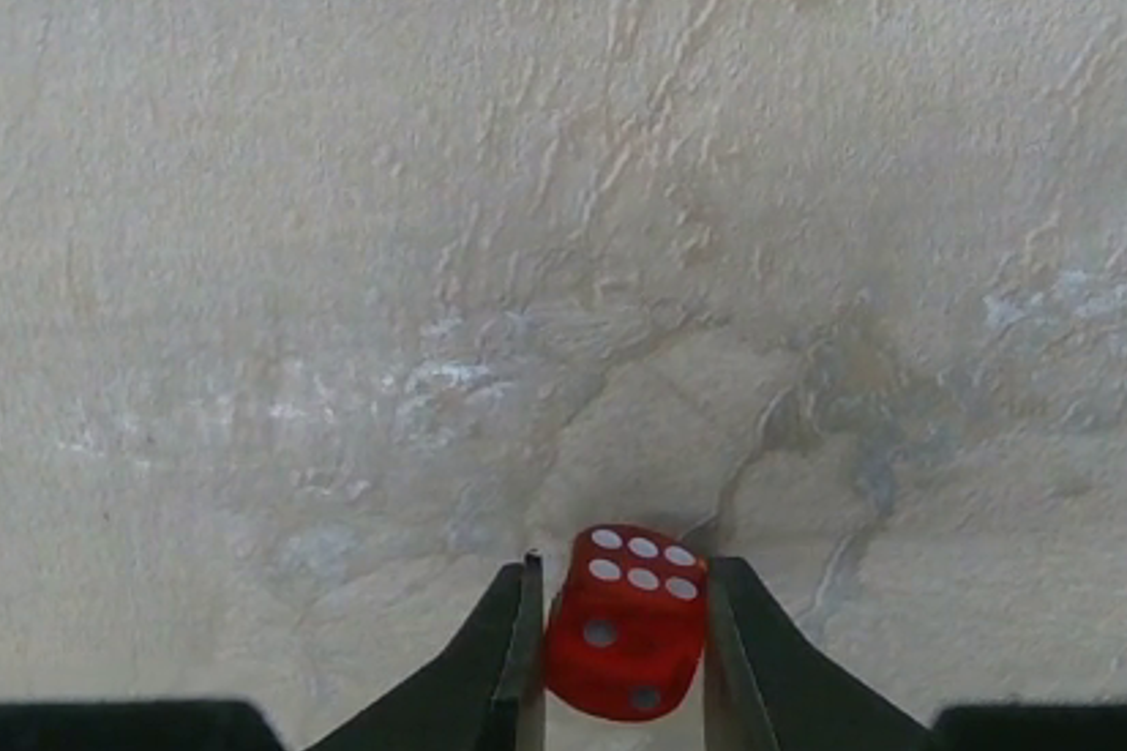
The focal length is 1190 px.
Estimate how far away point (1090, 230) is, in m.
0.15
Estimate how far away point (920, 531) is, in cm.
16.2
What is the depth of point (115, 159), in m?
0.15
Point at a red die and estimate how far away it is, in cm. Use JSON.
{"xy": [631, 604], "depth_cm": 13.4}
